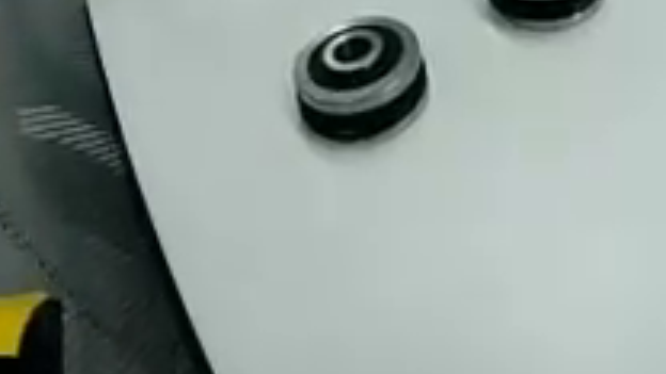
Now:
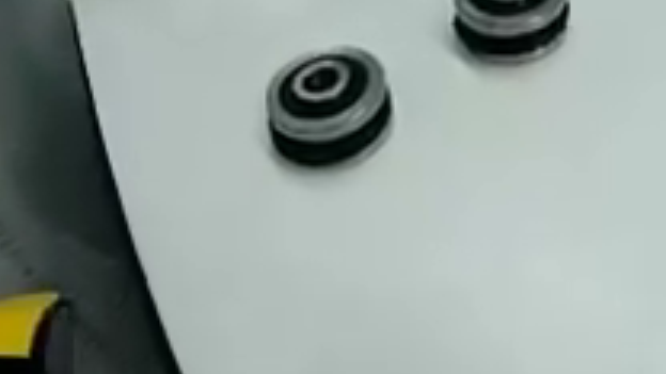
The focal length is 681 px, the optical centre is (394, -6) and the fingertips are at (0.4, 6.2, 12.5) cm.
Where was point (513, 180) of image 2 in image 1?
[556, 148]
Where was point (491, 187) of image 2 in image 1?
[533, 156]
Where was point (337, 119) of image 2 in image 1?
[369, 91]
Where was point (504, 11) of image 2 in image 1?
out of view
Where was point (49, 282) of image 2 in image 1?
[50, 279]
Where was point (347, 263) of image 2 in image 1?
[384, 241]
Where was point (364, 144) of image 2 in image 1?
[397, 117]
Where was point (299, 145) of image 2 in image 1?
[329, 118]
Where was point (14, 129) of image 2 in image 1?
[22, 119]
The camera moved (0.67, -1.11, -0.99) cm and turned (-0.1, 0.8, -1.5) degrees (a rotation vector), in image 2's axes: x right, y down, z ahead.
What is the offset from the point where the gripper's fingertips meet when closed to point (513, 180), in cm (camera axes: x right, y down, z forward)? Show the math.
Same point in image 1: (556, 148)
Lens distortion: small
Corrected for the turn = (556, 148) rotated by (0.1, -0.8, 1.5) degrees = (542, 150)
Parallax in y = 150 - 180 = -30 px
Pixels from centre = 150 - (-6) = 156 px
Depth = (focal length * move down - pixels from centre * move ahead) / parallax = (681 * (-1.11) - 156 * (-0.99)) / (-30) = (-755.91 - (-154.44)) / (-30) = -601.47 / (-30) = 20.0 cm
Right of the camera ≈ 3.7 cm
Down from the camera ≈ 5.7 cm
From the fingertips = (right, down, depth) - fingertips = (3.7, 5.7, 20.0) - (0.4, 6.2, 12.5) = (3.3, -0.5, 7.5) cm
Between the fingers? no
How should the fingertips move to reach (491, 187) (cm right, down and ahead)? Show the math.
Same point in image 1: (533, 156)
Lens distortion: small
Corrected for the turn = (533, 156) rotated by (0.1, -0.8, 1.5) degrees = (519, 158)
Parallax in y = 158 - 187 = -29 px
Pixels from centre = 158 - (-6) = 164 px
Depth = (focal length * move down - pixels from centre * move ahead) / parallax = (681 * (-1.11) - 164 * (-0.99)) / (-29) = (-755.91 - (-162.36)) / (-29) = -593.55 / (-29) = 20.5 cm
Right of the camera ≈ 3.0 cm
Down from the camera ≈ 6.0 cm
From the fingertips = (right, down, depth) - fingertips = (3.0, 6.0, 20.5) - (0.4, 6.2, 12.5) = (2.6, -0.2, 8.0) cm
Between the fingers? no
